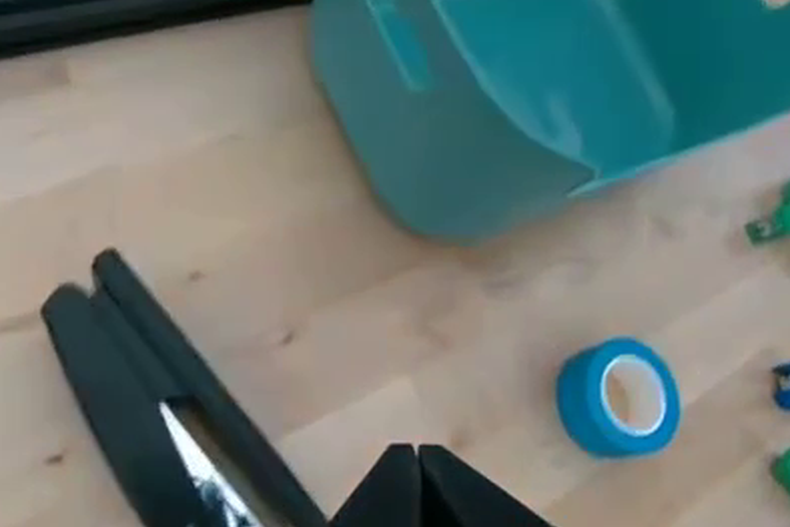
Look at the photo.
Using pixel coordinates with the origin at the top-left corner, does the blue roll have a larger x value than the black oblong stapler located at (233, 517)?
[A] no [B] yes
B
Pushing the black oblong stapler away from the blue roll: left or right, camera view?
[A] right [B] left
B
